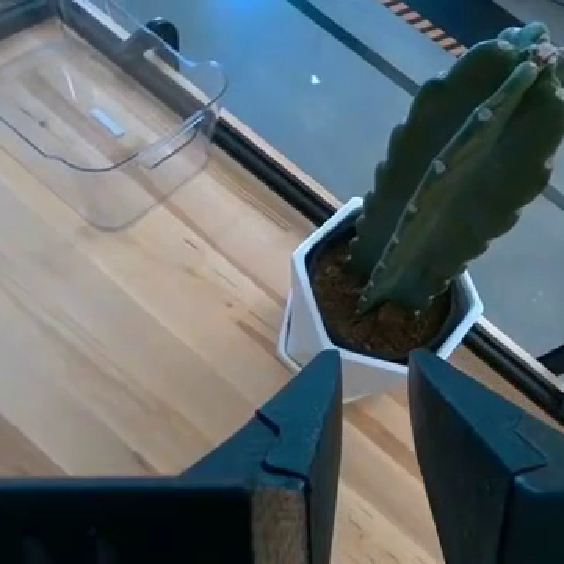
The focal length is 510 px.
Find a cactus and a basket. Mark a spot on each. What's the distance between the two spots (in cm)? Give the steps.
Cactus: pixel (464, 173), depth ≈ 21.7 cm
Basket: pixel (57, 102), depth ≈ 52.6 cm
Difference across the image ≈ 37.2 cm
Depth difference = 52.6 − 21.7 = 30.9 cm
Total distance = √(difference across the image² + depth difference²) = √(37.2² + 30.9²) = 48.4 cm
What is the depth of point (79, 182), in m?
0.492
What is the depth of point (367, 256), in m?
0.337
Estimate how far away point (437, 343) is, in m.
0.361
